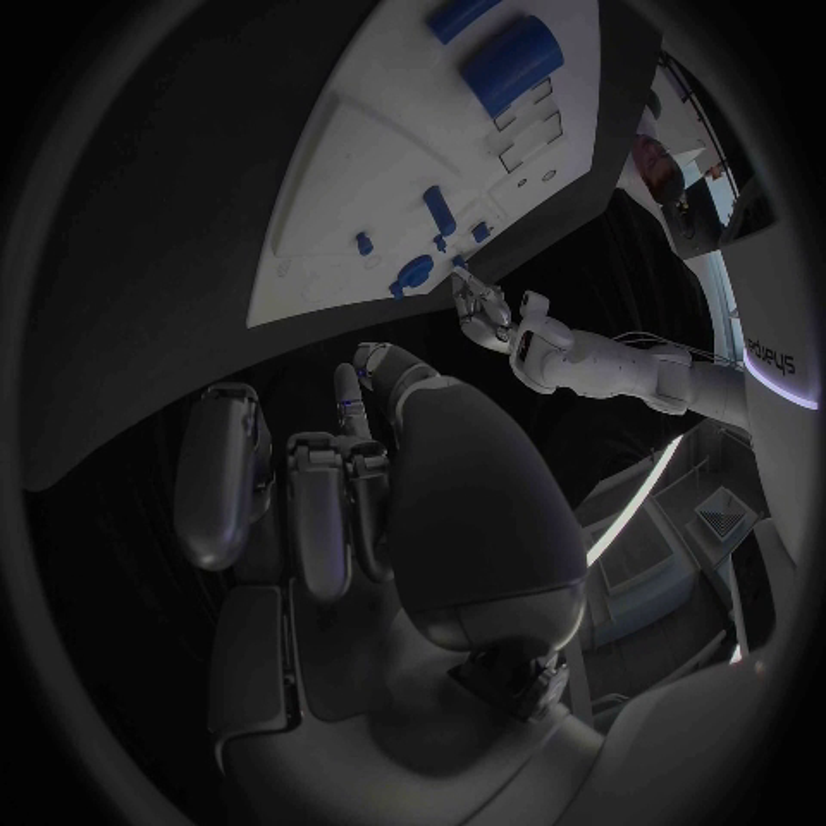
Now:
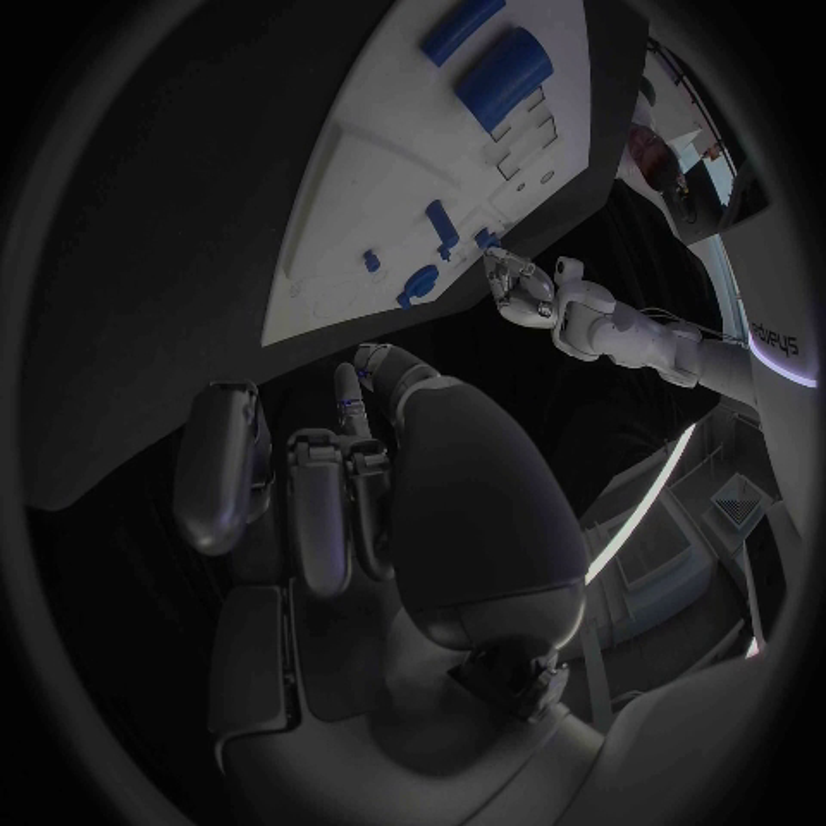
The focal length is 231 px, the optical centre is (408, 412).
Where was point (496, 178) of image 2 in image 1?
[498, 169]
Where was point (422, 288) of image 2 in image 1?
[416, 278]
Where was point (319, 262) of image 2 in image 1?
[308, 240]
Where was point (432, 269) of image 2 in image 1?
[427, 259]
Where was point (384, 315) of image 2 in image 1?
[376, 304]
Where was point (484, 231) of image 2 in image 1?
[482, 225]
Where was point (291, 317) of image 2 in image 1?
[279, 298]
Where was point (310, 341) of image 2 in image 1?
[298, 325]
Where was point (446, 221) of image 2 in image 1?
[444, 209]
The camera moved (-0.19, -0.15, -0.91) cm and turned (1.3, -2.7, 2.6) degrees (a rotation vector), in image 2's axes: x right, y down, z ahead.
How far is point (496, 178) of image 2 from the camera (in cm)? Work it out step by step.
Match in image 1: (498, 169)
Lens distortion: too large to triangulate
Depth by eye ≈ 19.9 cm
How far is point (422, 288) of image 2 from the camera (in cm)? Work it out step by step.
Match in image 1: (416, 278)
Lens distortion: too large to triangulate
Depth by eye ≈ 34.7 cm
